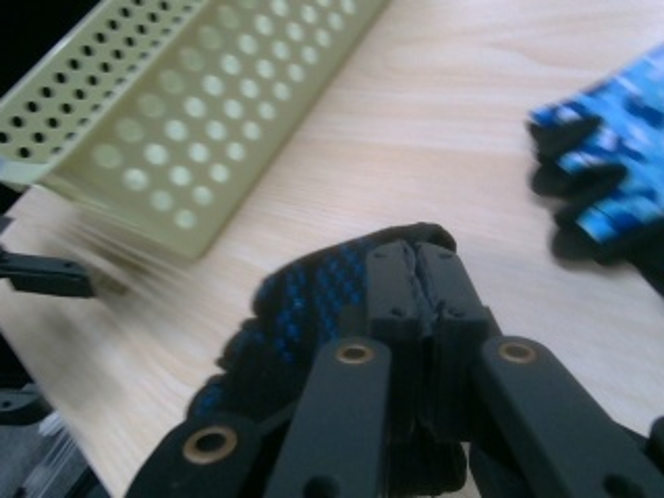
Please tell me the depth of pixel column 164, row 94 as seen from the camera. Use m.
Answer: 0.210 metres
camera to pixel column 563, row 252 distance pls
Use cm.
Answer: 13.7 centimetres
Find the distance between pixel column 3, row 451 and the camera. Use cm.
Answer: 140.6 centimetres
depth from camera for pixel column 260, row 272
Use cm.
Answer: 21.6 centimetres
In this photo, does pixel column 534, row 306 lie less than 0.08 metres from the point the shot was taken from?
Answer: No
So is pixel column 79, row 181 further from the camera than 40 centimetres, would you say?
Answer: No
